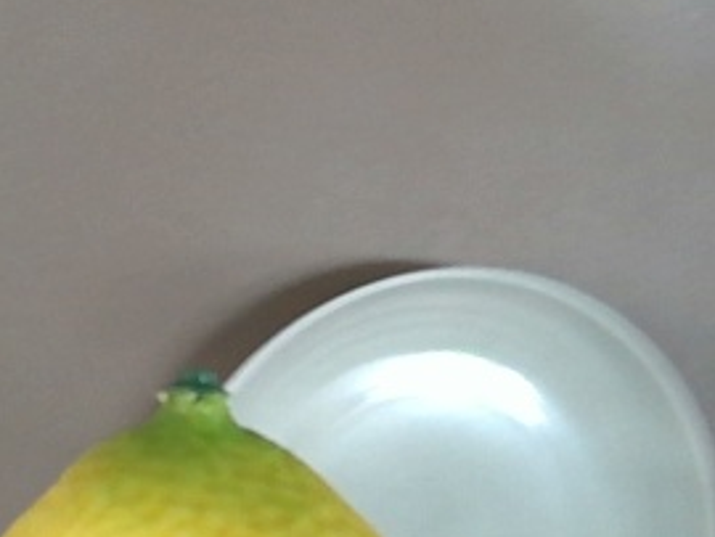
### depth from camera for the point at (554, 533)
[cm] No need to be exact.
It's about 36cm away.

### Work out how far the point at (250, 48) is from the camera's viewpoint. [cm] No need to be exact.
Estimated at 33cm.

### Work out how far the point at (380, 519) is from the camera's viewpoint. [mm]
344mm, roughly.

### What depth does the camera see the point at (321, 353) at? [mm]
Its depth is about 328mm.

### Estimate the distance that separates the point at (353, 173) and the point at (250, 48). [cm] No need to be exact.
approx 5cm

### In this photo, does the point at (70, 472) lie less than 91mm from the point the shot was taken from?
Nope.

